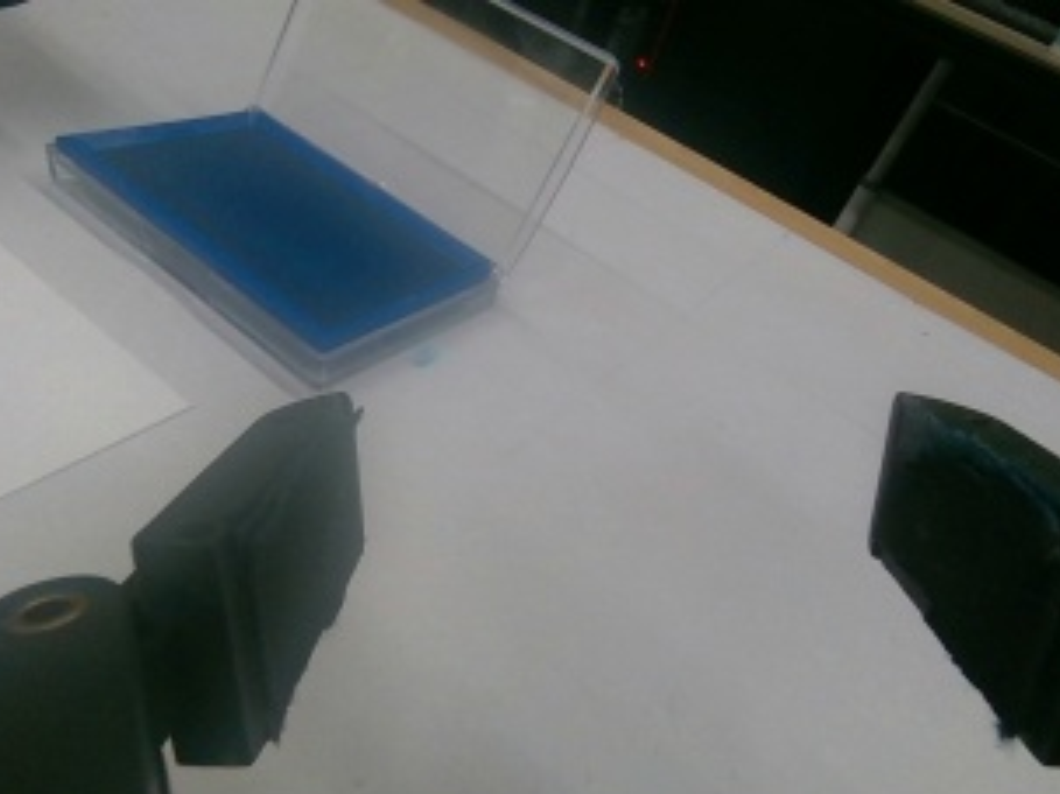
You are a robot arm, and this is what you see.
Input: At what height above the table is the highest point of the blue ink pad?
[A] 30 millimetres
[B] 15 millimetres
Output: [B] 15 millimetres
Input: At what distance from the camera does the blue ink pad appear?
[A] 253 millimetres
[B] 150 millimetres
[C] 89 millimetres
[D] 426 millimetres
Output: [A] 253 millimetres
